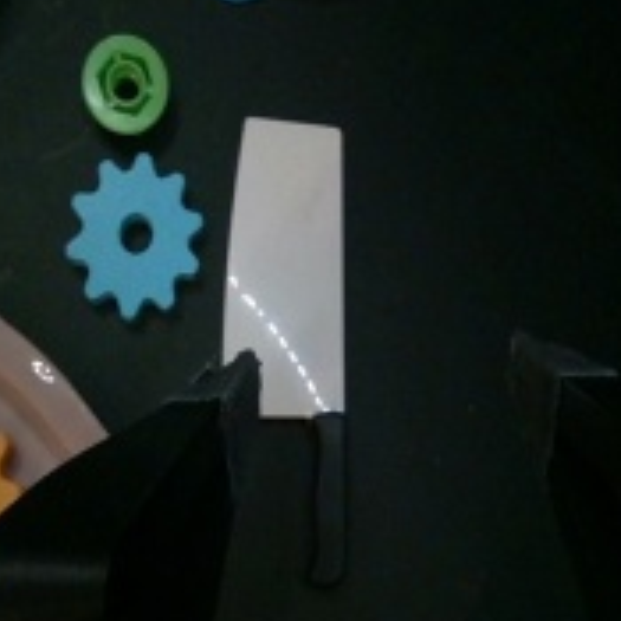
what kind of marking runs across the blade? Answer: a dashed line of bright white light
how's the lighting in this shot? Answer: pretty dim and dark
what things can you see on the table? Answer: a cleaver, a blue gear, a green round part and part of a pinkish plate with something orange on it
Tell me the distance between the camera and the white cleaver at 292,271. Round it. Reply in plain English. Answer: Judging by eye, the white cleaver at 292,271 is 10 inches from the camera.
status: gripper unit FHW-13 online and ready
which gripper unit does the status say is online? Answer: FHW-13
